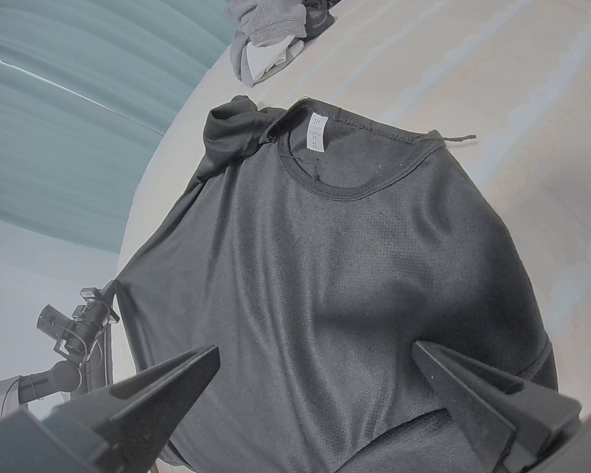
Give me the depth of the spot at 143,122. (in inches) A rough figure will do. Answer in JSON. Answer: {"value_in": 49}
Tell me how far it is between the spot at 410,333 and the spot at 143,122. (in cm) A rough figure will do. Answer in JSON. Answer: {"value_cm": 185}
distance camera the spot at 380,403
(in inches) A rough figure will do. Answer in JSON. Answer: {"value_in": 3}
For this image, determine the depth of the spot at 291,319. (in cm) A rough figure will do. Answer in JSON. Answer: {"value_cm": 14}
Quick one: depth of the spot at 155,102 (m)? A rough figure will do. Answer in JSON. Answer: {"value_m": 1.17}
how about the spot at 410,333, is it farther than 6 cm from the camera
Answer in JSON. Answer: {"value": true}
